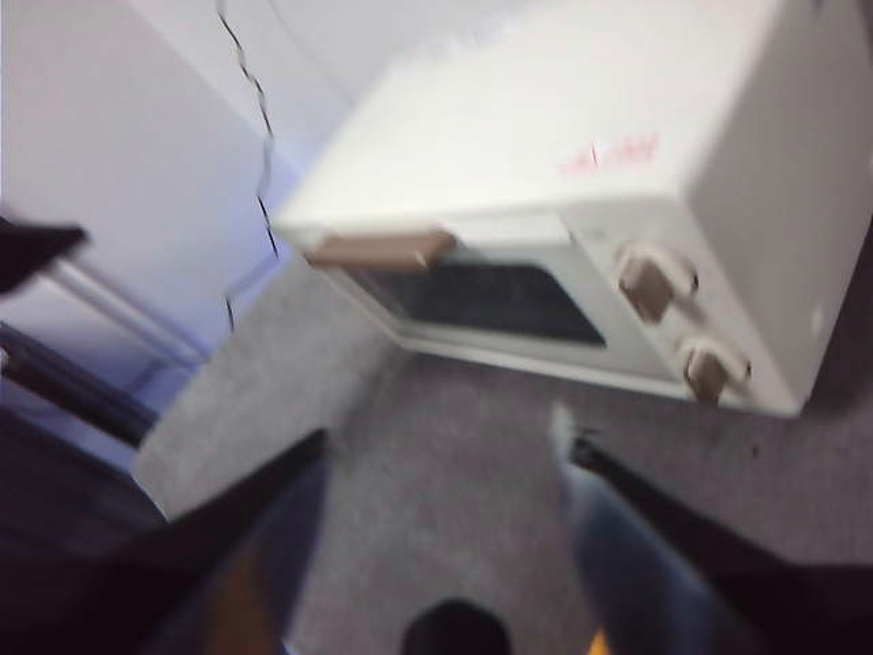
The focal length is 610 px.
fingers-to-oven at <547, 137> vertical offset, gripper frame (millimetres; use signs: + is up) = 48
the oven at <547, 137> approach depth from the jaw tips (millimetres) = 212
the oven at <547, 137> side relative to gripper (left/right) = right
